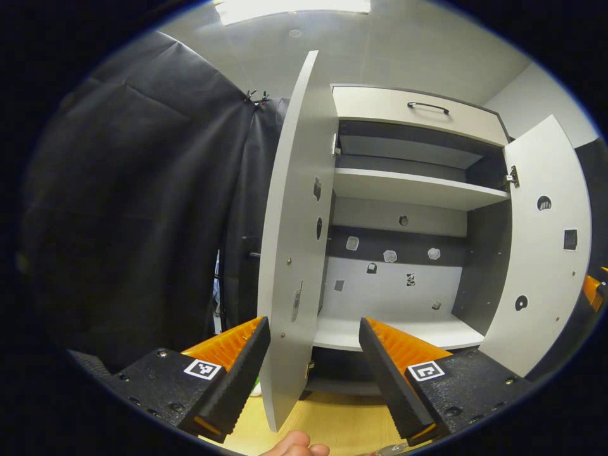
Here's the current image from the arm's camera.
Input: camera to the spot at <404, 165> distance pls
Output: approx. 0.628 metres
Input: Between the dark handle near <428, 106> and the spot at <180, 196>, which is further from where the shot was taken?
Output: the spot at <180, 196>
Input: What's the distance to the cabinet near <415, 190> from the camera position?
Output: approx. 0.468 metres
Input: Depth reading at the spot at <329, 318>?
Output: approx. 0.555 metres
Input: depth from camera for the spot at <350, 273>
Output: approx. 0.656 metres
